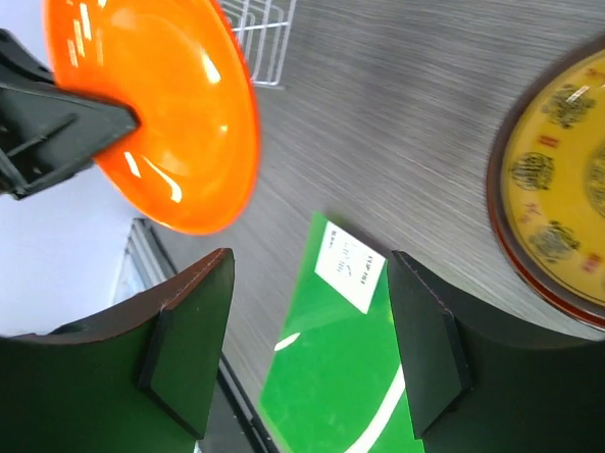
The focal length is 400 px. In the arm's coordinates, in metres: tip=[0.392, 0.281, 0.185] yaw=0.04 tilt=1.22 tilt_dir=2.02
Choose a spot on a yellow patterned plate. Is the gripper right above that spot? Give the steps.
Yellow patterned plate: at (565, 161)
Where the gripper would land: (499, 264)
Error right in the picture ≈ 0.048 m
Error up in the picture ≈ 0.056 m
Picture right, in the arm's axes = (cos(yaw), sin(yaw)) = (cos(0.04), sin(0.04)) = (0.999, 0.040)
Picture up, in the arm's axes = (-sin(yaw), cos(yaw)) = (-0.040, 0.999)
Move = error right * picture right + error up * picture up = 0.048 * (0.999, 0.040) + 0.056 * (-0.040, 0.999) = (0.046, 0.058) m
Target = tip + move = (0.392, 0.281) + (0.046, 0.058) = (0.438, 0.339) m
Distance to move = sqrt(0.046^2 + 0.058^2) = 0.074 m
Lined up (within 0.02 m)? 0.074 >= 0.02, so no
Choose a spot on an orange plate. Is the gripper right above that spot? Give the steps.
Orange plate: at (142, 39)
Where the gripper would land: (499, 264)
Error right in the picture ≈ -0.080 m
Error up in the picture ≈ 0.107 m
Picture right, in the arm's axes = (cos(yaw), sin(yaw)) = (cos(0.04), sin(0.04)) = (0.999, 0.040)
Picture up, in the arm's axes = (-sin(yaw), cos(yaw)) = (-0.040, 0.999)
Move = error right * picture right + error up * picture up = -0.080 * (0.999, 0.040) + 0.107 * (-0.040, 0.999) = (-0.084, 0.104) m
Target = tip + move = (0.392, 0.281) + (-0.084, 0.104) = (0.308, 0.385) m
Distance to move = sqrt((-0.084)^2 + 0.104^2) = 0.134 m
Lined up (within 0.02 m)? 0.134 >= 0.02, so no
